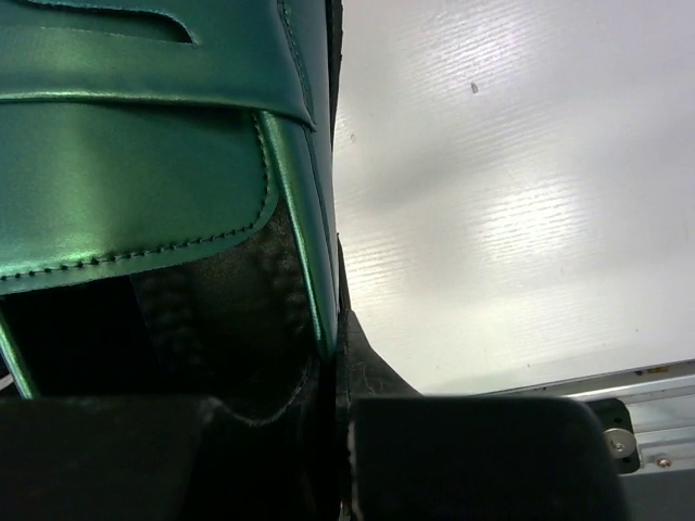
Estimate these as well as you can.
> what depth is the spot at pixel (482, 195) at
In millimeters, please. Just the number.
315
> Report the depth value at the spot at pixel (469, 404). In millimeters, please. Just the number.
34
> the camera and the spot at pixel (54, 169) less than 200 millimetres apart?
yes
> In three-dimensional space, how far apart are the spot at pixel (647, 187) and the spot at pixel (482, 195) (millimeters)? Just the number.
109
